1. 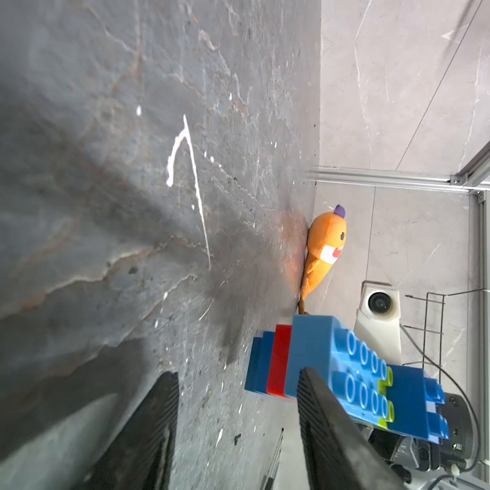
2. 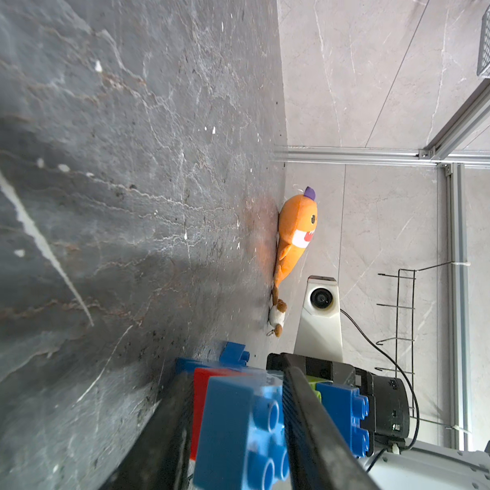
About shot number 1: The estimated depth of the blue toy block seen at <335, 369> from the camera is 136 millimeters.
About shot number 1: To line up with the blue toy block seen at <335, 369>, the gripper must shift right.
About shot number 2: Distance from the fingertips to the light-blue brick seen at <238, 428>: 16 millimeters.
